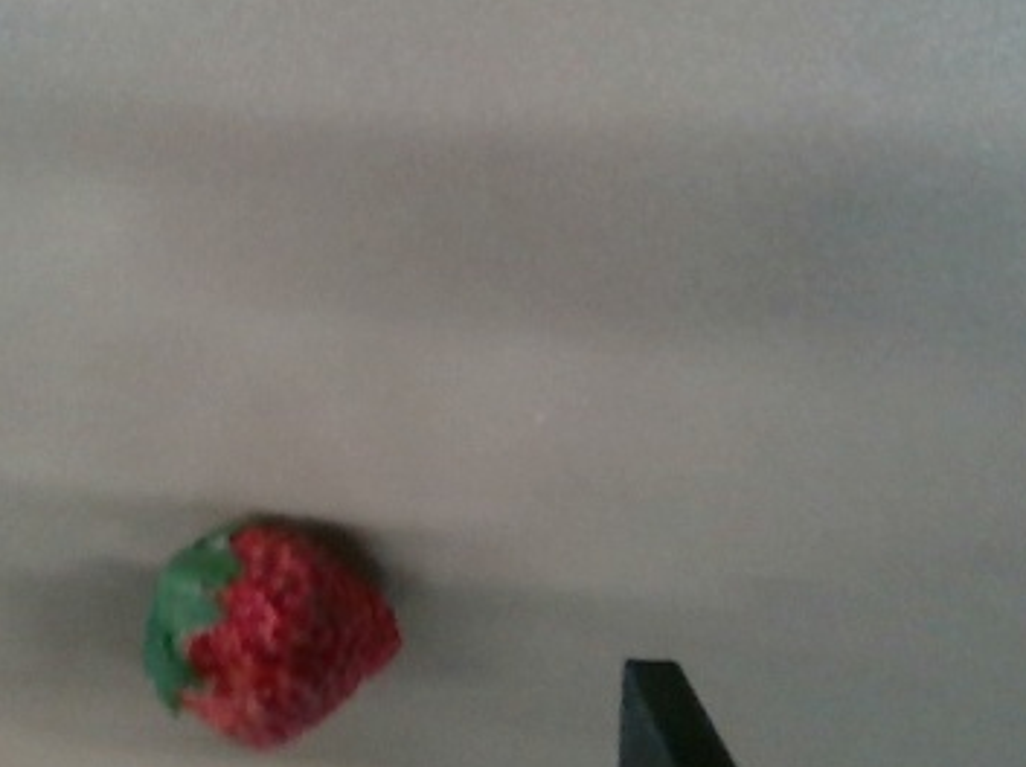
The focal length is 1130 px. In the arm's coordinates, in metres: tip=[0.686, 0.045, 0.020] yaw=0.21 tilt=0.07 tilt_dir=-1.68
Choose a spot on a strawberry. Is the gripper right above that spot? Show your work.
Strawberry: pixel (268, 628)
Spot straight below the gripper: (302, 684)
Gap right in the image ≈ -0.005 m
Gap up in the image ≈ 0.008 m
Image right, in the arm's axes = (cos(yaw), sin(yaw)) = (cos(0.21), sin(0.21)) = (0.978, 0.208)
Image up, in the arm's axes = (-sin(yaw), cos(yaw)) = (-0.208, 0.978)
Move = gap right * image right + gap up * image up = -0.005 * (0.978, 0.208) + 0.008 * (-0.208, 0.978) = (-0.007, 0.007) m
Goal = tip + move = (0.686, 0.045) + (-0.007, 0.007) = (0.679, 0.052) m
Distance to move = sqrt((-0.007)^2 + 0.007^2) = 0.010 m
Lined up (within 0.02 m)? 0.010 < 0.02, so yes
